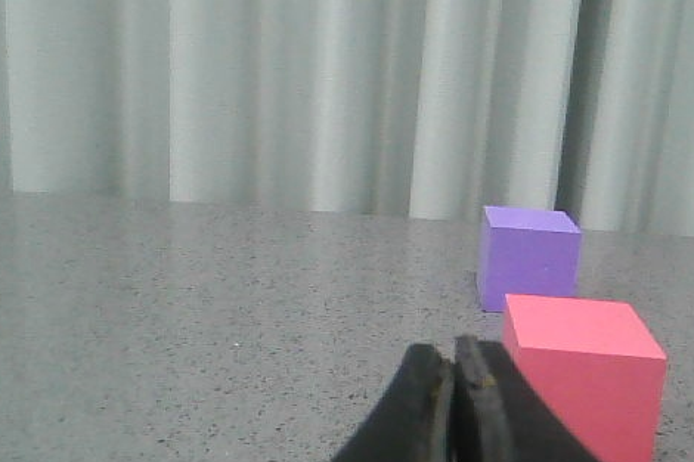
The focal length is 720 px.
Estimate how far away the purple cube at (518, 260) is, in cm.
48.0
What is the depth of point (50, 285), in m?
0.47
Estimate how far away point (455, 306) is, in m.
0.49
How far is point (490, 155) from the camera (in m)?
0.74
